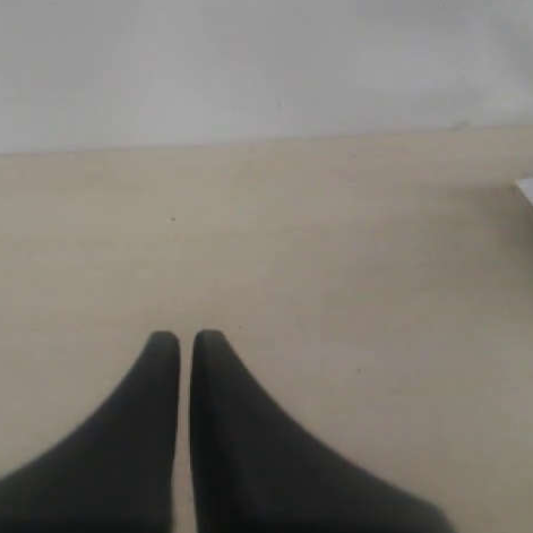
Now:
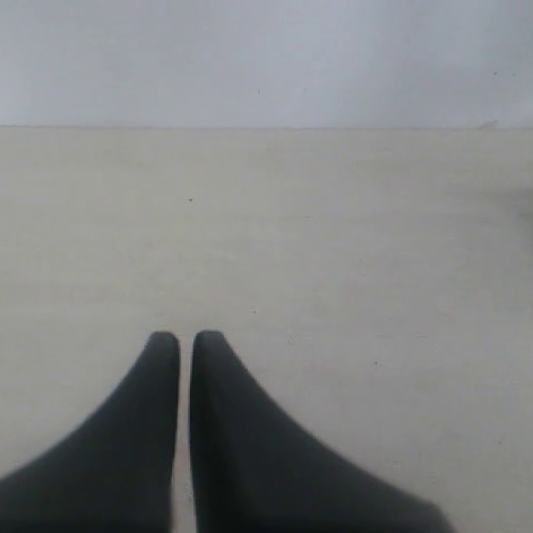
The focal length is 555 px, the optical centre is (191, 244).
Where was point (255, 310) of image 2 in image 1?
[242, 329]
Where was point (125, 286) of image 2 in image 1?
[114, 314]
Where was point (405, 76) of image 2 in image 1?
[375, 84]
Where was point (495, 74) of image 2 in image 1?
[461, 76]
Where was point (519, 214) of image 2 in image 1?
[493, 214]
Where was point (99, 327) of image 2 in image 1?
[91, 357]
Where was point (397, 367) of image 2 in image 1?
[382, 376]
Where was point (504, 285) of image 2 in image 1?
[480, 287]
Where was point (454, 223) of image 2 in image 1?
[430, 227]
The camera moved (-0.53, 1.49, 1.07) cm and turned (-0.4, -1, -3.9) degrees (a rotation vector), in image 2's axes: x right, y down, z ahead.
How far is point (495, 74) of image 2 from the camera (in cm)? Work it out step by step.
Same point in image 1: (461, 76)
Lens distortion: small
Corrected for the turn = (461, 76) rotated by (0.4, 1, 3.9) degrees = (485, 90)
Disparity in y = 90 - 74 = 16 px
Pixels from centre = 90 - 244 = -154 px
Depth = (focal length * move down - pixels from centre * move ahead) / disparity = (555 * 1.49 - (-154) * 1.07) / 16 = (826.95 - (-164.78)) / 16 = 991.73 / 16 = 62.0 cm
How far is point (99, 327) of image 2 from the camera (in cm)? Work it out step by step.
Same point in image 1: (91, 357)
Lens distortion: small
Corrected for the turn = (91, 357) rotated by (0.4, 1, 3.9) degrees = (94, 346)
Disparity in y = 346 - 327 = 19 px
Pixels from centre = 346 - 244 = 102 px
Depth = (focal length * move down - pixels from centre * move ahead) / disparity = (555 * 1.49 - 102 * 1.07) / 19 = (826.95 - 109.14) / 19 = 717.81 / 19 = 37.8 cm
